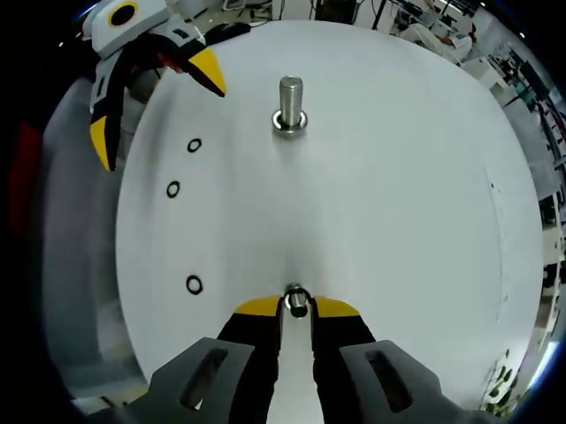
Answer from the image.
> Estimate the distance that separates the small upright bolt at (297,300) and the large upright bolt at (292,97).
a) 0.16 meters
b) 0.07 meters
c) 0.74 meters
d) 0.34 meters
a) 0.16 meters
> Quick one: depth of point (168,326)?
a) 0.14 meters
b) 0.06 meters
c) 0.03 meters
a) 0.14 meters
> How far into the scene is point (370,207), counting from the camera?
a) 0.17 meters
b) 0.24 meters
a) 0.17 meters
